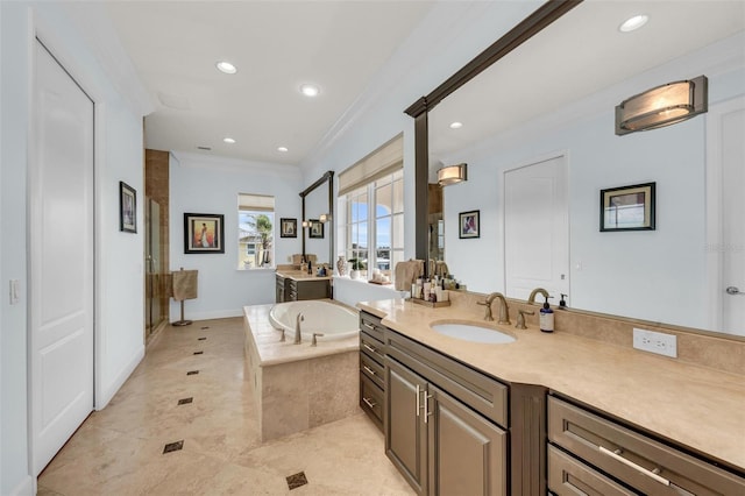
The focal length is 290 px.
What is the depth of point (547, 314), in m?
1.33
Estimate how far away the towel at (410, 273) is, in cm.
226.4
